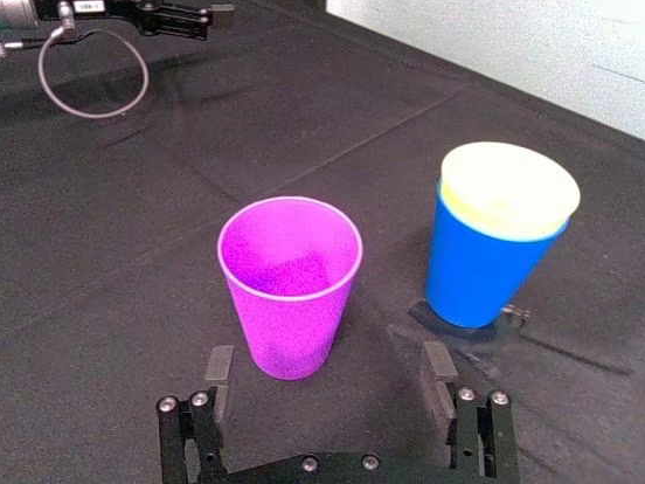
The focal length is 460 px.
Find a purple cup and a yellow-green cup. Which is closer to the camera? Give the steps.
Purple cup: pixel (290, 285), depth ≈ 26.6 cm
Yellow-green cup: pixel (508, 185), depth ≈ 22.2 cm
Compare the depths: 22.2 < 26.6
Answer: yellow-green cup
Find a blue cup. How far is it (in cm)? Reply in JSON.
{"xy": [479, 271], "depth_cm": 23.1}
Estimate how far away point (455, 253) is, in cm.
23.6
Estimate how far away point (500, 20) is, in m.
0.76
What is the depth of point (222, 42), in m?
0.58
